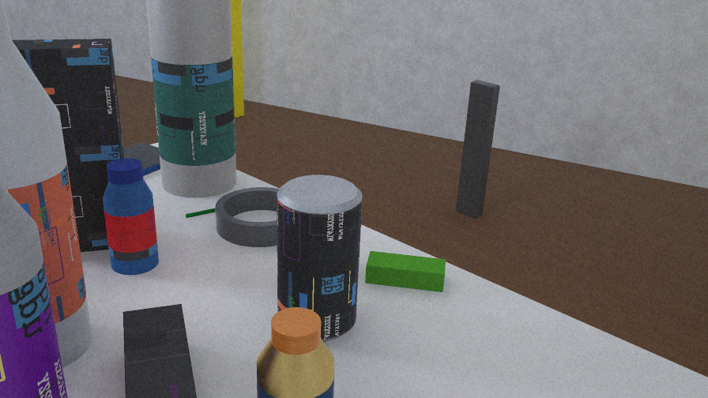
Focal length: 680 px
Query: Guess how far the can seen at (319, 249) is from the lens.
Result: about 1.7 feet
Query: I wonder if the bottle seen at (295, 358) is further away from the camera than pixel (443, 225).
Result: no
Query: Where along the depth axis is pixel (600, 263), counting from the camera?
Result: about 7.1 feet
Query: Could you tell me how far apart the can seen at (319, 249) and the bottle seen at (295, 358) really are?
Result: about 0.4 feet
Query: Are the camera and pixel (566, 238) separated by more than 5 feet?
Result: yes
